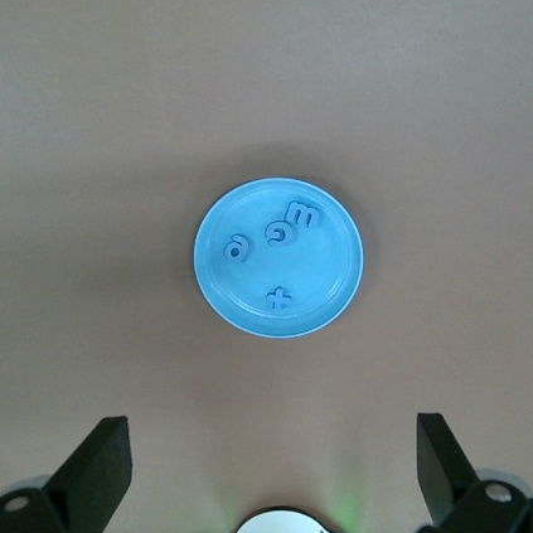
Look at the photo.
- How wide is the blue plate at x=279, y=252, so I know how far to open the claw? No need to be exact.
- Approximately 8in.
